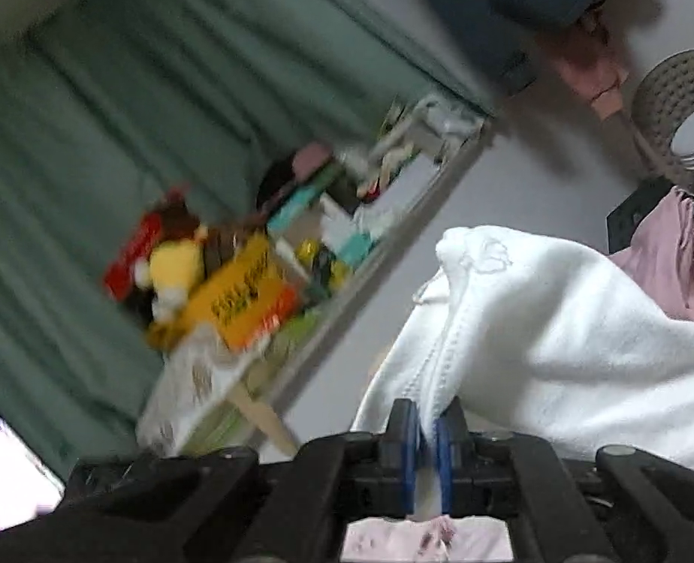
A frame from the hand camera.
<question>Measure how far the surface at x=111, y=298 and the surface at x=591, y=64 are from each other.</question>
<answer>roughly 1.34 meters</answer>
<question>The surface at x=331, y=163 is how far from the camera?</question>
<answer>roughly 1.57 meters</answer>
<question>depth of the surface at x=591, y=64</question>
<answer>roughly 1.18 meters</answer>
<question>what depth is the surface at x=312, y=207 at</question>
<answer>roughly 1.12 meters</answer>
